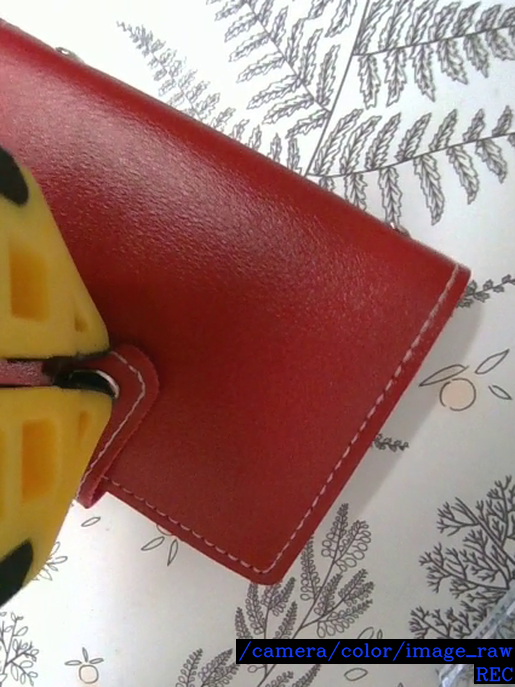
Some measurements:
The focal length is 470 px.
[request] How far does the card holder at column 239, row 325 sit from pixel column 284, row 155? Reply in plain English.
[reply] As the crow flies, pixel column 284, row 155 to the card holder at column 239, row 325 is 39 mm.
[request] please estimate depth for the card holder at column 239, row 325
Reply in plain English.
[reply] In this image, the depth of the card holder at column 239, row 325 is roughly 91 mm.
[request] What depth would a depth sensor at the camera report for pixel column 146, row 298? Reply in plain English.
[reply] Measured from the camera, pixel column 146, row 298 is 93 mm away.
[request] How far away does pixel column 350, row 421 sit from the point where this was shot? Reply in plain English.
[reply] Relative to the camera, pixel column 350, row 421 sits at a depth of 89 mm.
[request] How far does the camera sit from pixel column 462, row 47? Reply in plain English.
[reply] From the viewpoint of this photo, pixel column 462, row 47 is 94 mm away.
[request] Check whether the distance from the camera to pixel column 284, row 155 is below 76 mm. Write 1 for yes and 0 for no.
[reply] 0
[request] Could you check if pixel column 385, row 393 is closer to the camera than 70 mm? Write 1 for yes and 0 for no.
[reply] 0
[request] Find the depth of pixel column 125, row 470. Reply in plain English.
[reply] The depth at pixel column 125, row 470 is 98 mm.
